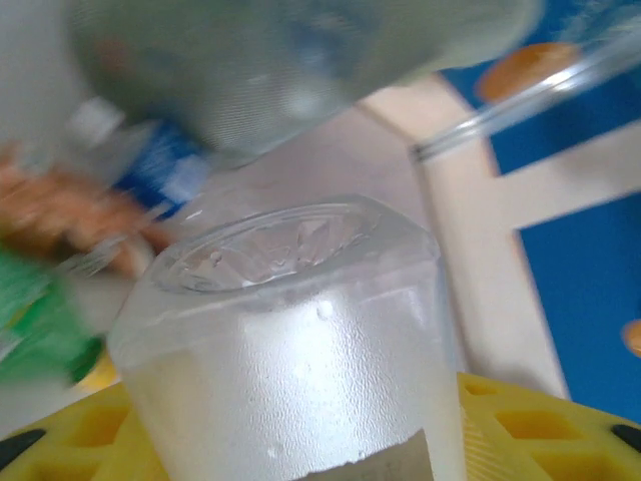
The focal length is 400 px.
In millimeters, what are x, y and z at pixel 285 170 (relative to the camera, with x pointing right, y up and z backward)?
(-42, 83, -478)

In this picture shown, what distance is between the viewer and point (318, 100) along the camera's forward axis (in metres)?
0.288

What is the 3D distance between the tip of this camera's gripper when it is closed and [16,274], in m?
0.179

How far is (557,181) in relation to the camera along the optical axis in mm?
708

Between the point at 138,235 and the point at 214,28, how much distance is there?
0.460 feet

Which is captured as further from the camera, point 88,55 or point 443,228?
point 443,228

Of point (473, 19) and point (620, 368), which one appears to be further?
point (620, 368)

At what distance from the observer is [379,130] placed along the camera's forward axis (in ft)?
2.432

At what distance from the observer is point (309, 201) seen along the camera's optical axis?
496 mm

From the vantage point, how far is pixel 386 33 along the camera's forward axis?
0.233 metres

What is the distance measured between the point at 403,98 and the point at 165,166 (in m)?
0.557

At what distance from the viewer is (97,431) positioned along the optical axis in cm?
6.5

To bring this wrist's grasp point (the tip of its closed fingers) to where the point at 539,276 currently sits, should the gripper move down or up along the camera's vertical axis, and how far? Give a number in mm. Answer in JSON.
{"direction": "down", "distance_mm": 30}

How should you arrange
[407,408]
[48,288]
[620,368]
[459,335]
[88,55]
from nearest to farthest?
1. [407,408]
2. [48,288]
3. [88,55]
4. [620,368]
5. [459,335]

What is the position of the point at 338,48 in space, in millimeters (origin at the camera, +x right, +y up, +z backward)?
(11, 119, -244)

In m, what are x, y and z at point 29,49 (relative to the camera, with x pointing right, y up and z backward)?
(-0.217, 0.142, -0.291)

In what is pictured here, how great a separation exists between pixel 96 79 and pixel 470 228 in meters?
0.693

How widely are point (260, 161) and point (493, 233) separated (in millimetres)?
521

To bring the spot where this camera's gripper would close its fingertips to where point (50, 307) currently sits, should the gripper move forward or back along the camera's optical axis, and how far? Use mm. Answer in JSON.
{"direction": "forward", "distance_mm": 104}

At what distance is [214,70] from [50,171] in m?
0.122

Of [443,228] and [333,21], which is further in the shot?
[443,228]

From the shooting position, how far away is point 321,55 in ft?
0.816

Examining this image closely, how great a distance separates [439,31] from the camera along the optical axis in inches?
9.01

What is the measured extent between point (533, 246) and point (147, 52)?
2.259ft

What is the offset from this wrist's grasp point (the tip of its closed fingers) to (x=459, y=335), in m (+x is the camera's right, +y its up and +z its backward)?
(0.265, -0.149, -0.664)

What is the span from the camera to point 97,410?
0.070m

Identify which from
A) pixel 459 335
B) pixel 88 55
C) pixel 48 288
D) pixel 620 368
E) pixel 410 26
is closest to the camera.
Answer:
pixel 48 288
